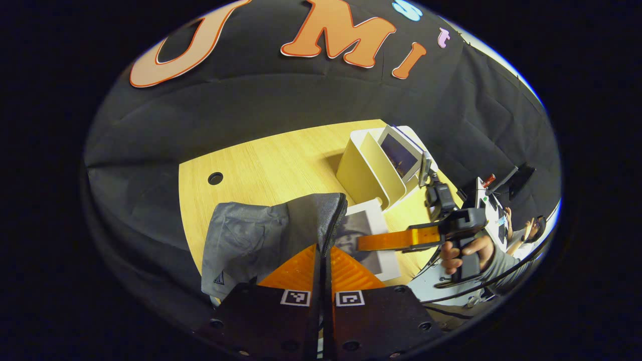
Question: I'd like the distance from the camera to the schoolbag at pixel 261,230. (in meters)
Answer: ~0.374 m

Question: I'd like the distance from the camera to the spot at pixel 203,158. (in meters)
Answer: ~0.496 m

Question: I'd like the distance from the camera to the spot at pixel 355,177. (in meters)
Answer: ~0.467 m

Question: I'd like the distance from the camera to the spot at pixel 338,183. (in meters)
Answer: ~0.549 m

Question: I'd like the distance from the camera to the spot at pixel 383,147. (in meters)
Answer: ~0.479 m

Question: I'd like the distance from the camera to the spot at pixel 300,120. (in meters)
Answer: ~0.618 m

